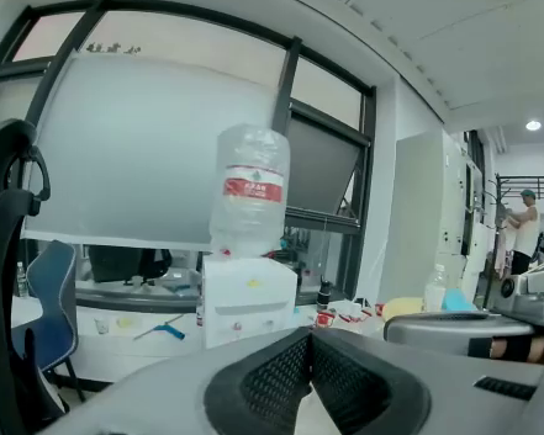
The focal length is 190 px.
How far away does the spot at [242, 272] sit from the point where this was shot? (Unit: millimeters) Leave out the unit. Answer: 542
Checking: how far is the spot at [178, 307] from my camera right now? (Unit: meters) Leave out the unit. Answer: 1.045
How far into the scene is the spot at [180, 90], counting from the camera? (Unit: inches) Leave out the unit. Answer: 42.2
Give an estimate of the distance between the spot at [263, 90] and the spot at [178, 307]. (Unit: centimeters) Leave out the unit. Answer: 156.6
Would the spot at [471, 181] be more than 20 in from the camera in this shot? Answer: yes
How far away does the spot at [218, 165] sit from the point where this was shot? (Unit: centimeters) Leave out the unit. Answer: 62.5
